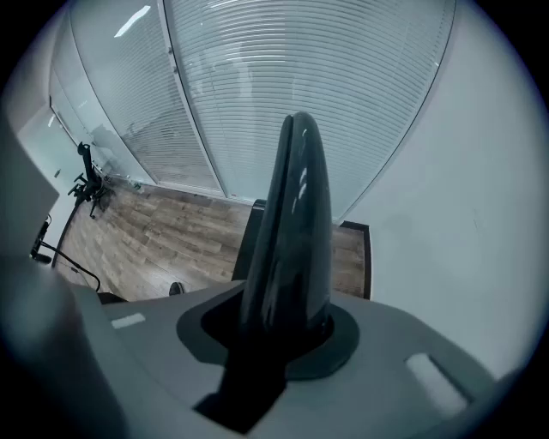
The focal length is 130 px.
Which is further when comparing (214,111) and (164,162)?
(164,162)

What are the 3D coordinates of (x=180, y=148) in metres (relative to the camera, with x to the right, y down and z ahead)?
(-0.730, -0.535, 0.814)

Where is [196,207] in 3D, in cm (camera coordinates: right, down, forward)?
(-80.0, -10.4, 122.8)

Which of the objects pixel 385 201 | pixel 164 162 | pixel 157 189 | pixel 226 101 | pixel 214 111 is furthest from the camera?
pixel 157 189

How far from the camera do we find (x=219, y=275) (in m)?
0.927

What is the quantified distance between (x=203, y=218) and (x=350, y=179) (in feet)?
4.158

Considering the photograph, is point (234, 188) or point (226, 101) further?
point (234, 188)

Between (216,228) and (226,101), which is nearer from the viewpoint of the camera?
(226,101)

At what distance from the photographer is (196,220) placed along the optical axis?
115.2 centimetres

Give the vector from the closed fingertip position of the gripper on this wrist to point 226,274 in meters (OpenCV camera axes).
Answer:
(-0.362, 0.400, 0.826)

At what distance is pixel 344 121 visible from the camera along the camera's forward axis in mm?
467

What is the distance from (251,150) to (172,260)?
112.9 centimetres

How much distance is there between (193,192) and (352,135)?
149.9 cm

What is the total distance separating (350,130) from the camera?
1.620 feet

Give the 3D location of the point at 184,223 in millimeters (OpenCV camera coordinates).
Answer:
(-893, 62, 1136)

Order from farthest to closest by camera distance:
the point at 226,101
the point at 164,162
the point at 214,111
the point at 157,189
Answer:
the point at 157,189 → the point at 164,162 → the point at 214,111 → the point at 226,101

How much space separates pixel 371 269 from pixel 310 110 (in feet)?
3.906

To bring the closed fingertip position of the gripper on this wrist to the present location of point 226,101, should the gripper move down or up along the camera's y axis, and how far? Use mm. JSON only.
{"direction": "up", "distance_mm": 631}

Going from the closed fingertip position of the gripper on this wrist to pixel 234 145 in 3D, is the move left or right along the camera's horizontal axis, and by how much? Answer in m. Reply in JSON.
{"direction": "left", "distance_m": 0.238}

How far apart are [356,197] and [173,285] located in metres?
1.589

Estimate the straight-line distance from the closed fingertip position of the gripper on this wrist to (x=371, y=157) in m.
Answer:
0.795

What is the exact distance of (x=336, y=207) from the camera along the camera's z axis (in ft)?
3.252

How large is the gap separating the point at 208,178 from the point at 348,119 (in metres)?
1.126

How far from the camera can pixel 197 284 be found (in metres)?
0.886

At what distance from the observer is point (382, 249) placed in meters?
0.806

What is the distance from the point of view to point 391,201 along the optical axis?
0.661 meters

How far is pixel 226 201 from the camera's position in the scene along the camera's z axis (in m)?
1.265
